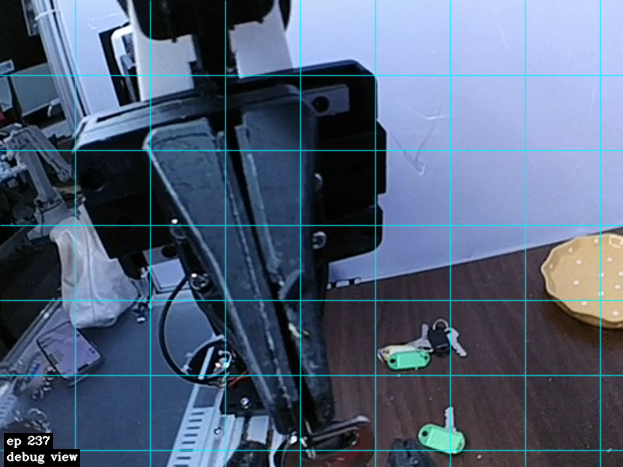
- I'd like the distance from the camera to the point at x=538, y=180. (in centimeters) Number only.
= 64.6
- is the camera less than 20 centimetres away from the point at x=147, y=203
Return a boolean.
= True
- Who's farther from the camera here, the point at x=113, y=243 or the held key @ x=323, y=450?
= point at x=113, y=243
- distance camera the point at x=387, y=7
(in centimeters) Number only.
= 54.9
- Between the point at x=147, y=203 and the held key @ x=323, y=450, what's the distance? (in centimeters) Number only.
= 8.8
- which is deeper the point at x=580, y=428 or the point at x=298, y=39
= point at x=298, y=39
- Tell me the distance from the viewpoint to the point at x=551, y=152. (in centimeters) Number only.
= 62.3
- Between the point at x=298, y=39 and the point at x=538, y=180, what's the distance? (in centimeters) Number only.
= 43.5
